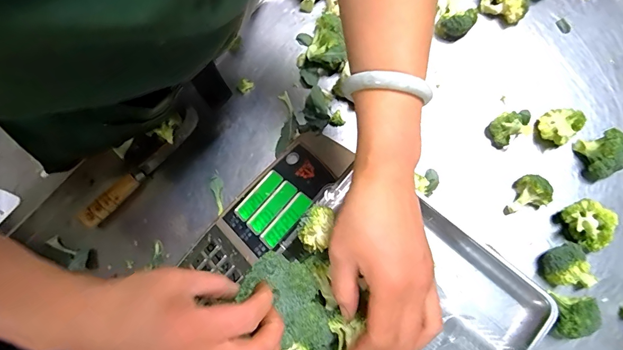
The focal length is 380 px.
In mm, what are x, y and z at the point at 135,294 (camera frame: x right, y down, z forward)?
(-122, 83, 270)

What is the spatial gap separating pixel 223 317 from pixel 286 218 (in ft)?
0.637

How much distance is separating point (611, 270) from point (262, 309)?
0.447 meters

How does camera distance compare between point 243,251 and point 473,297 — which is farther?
point 243,251

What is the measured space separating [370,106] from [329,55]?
10.33 inches

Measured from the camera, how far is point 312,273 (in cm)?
32.3

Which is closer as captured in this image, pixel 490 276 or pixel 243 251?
pixel 490 276

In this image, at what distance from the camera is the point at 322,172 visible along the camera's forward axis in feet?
1.501

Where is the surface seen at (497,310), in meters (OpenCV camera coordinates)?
(0.180, 0.131, 0.371)

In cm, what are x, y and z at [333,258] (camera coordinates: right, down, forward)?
(1.6, 6.1, 28.3)

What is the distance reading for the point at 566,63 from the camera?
1.758ft

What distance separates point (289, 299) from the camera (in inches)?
12.38

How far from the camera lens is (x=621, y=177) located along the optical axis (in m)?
0.493

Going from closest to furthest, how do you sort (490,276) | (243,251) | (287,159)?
(490,276) < (243,251) < (287,159)

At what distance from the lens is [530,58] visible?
54.6 cm

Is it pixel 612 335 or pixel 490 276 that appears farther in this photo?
pixel 612 335

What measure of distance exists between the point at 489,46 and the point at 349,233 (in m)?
0.443

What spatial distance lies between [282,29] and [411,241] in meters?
0.418

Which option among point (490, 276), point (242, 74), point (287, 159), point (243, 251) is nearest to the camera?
point (490, 276)

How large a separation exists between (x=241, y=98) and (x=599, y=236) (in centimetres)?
48.9

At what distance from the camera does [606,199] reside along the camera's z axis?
49.0 centimetres

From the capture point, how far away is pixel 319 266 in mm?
321

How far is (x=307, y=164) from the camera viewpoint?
47.4 cm
